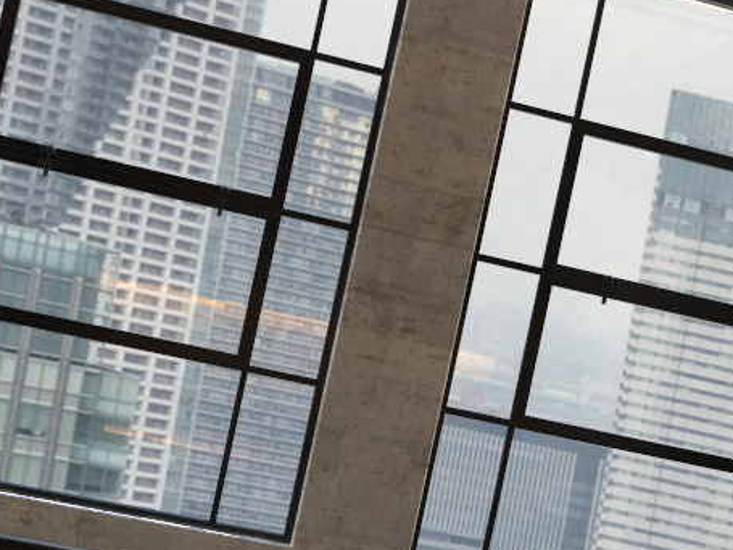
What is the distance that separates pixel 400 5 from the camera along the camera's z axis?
5.68m

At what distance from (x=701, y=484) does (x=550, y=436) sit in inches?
26.8

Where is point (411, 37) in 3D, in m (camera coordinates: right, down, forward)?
(0.18, -0.92, 5.64)

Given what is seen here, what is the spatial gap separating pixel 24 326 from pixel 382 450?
144 cm

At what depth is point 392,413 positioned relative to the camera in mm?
5586

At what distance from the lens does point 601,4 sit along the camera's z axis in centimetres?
581

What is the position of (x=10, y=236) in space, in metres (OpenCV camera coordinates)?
(-1.34, -0.14, 5.49)

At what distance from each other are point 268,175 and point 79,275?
816 mm

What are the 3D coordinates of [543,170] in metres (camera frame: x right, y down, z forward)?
(0.72, -0.42, 5.77)

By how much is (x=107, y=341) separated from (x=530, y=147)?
1.84 m

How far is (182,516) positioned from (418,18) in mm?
2141

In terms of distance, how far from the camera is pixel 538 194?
5.76 m

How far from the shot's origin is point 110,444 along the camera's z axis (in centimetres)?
552

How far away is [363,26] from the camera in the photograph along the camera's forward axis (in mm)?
5690

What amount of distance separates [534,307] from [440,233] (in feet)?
1.63

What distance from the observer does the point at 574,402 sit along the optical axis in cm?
576

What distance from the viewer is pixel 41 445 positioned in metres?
5.49

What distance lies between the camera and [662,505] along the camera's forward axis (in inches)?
228
